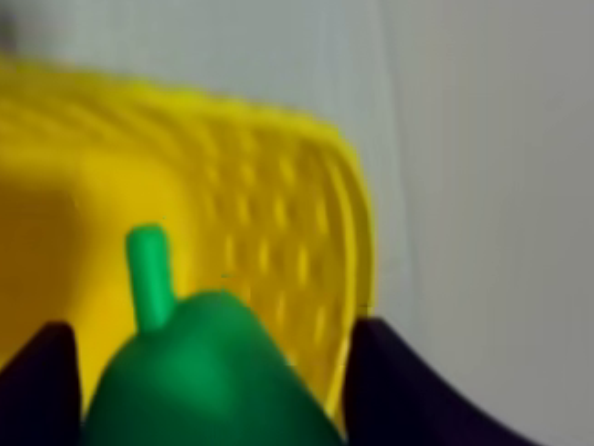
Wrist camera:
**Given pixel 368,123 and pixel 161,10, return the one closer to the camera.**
pixel 161,10

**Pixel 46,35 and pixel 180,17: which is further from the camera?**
pixel 180,17

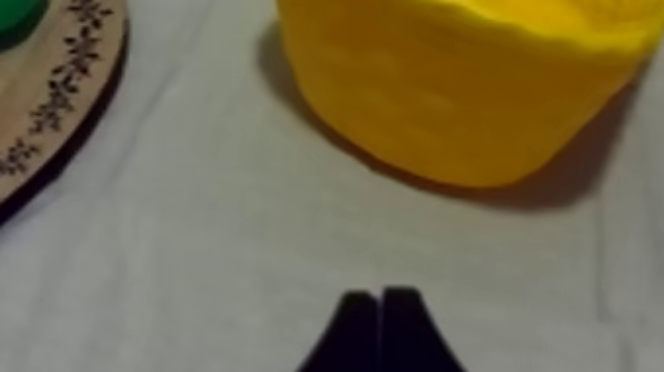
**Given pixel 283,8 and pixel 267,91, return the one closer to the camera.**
pixel 283,8

